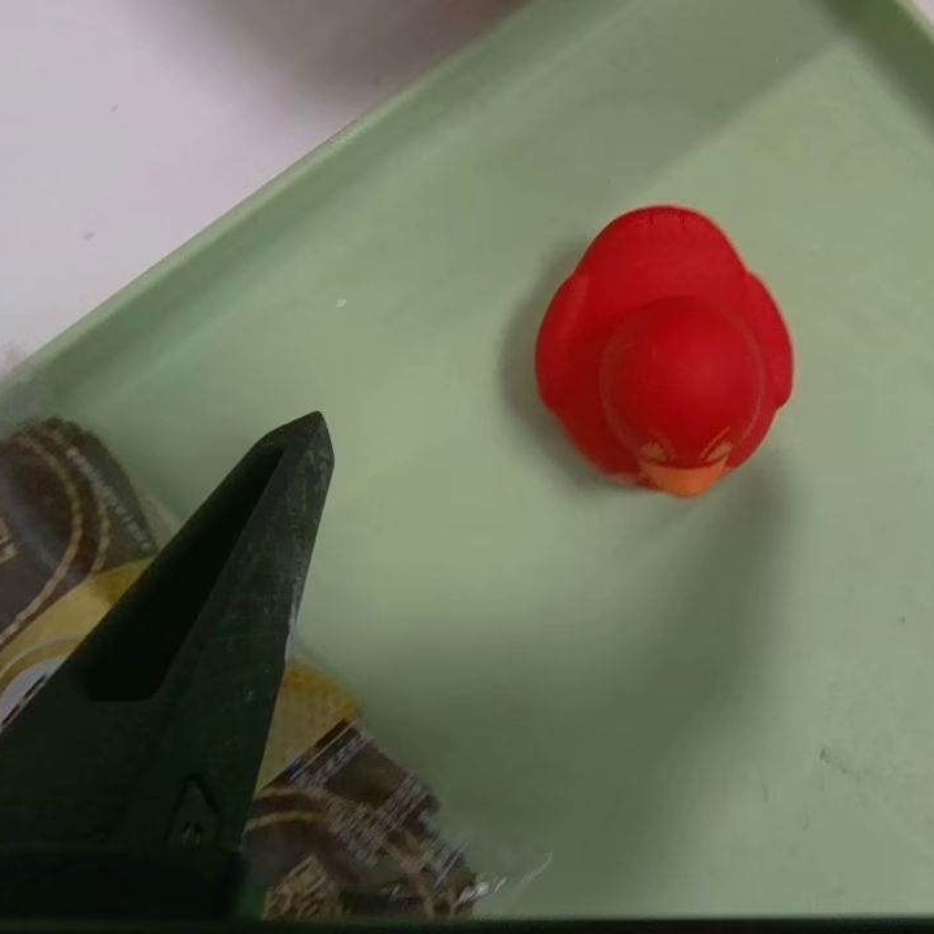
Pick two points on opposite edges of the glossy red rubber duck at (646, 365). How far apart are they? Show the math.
Real size ≈ 4.3 cm
Edge pixels: (564, 429), (757, 280)
Apparent size = √((757 − 564)² + (429 − 280)²) = 244 px
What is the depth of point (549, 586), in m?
0.161
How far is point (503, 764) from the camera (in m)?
0.157
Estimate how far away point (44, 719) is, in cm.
7.0
